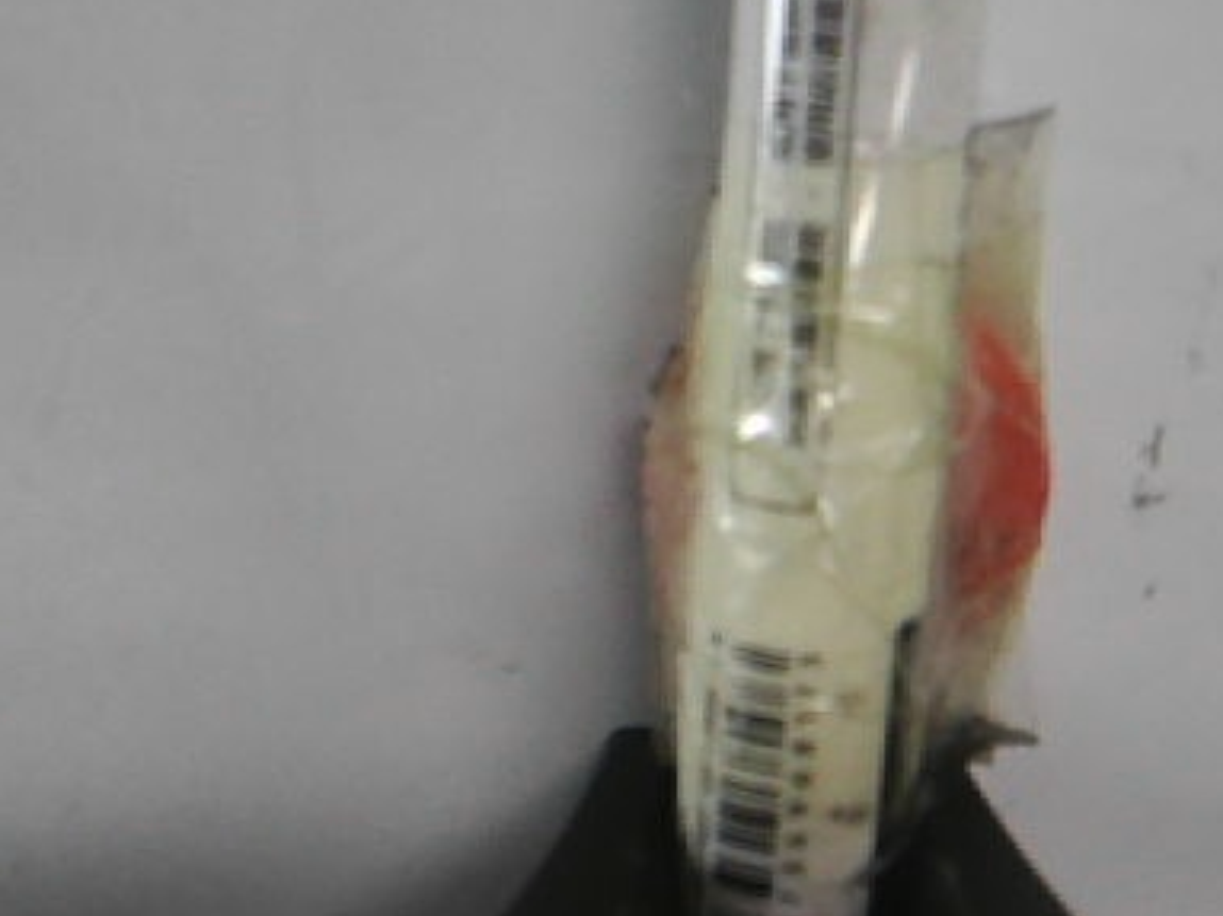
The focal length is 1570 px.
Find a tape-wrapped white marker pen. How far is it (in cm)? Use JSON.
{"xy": [828, 346], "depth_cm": 8.7}
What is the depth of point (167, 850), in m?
0.122
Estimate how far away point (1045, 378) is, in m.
0.114
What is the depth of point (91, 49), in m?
0.103
